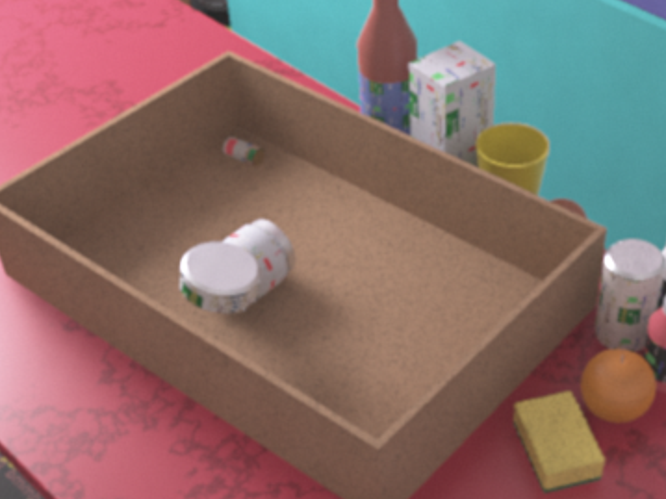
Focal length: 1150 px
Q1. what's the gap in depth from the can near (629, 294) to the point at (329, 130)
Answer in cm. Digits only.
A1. 29

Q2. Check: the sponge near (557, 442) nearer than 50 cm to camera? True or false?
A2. false

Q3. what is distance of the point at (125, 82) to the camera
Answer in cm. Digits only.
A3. 177

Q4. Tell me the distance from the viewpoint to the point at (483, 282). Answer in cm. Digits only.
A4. 139

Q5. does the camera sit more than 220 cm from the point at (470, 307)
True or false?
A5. false

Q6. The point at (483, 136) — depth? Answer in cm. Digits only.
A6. 143

